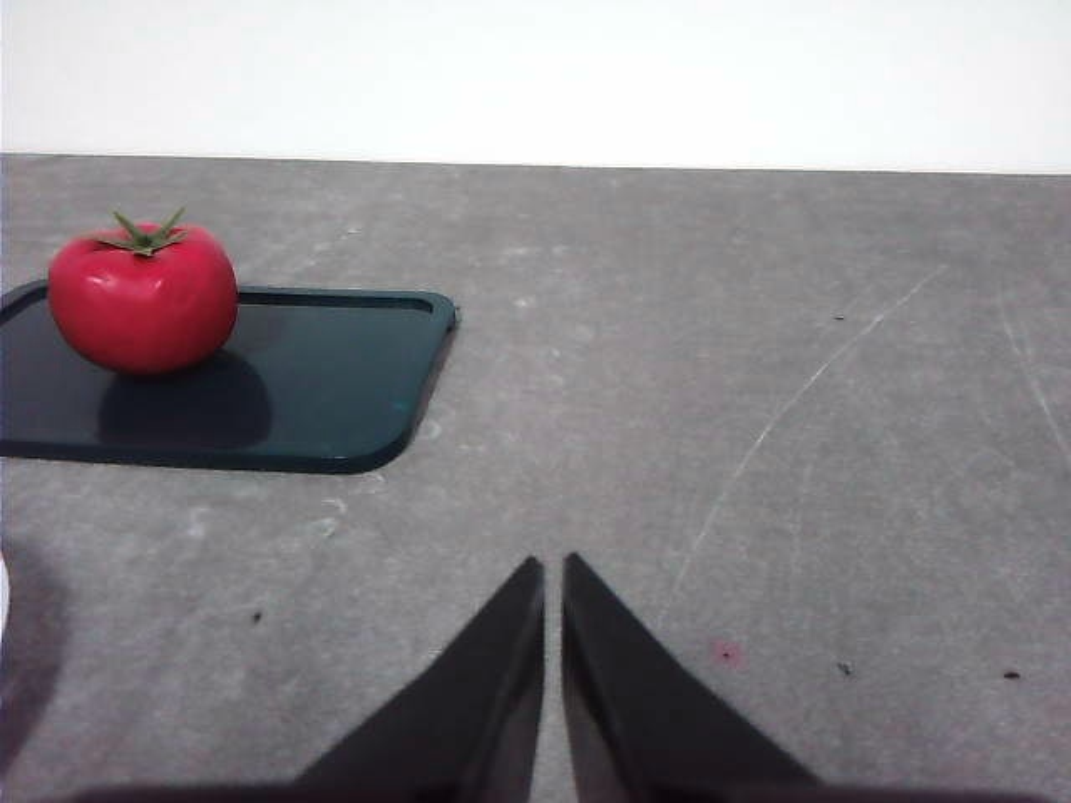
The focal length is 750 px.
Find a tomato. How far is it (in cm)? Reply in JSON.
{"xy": [143, 293], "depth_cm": 34.4}
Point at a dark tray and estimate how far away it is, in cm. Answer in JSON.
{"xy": [318, 385], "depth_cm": 37.7}
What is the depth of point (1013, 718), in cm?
23.0
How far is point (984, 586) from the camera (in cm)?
27.4
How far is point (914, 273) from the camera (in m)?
0.499
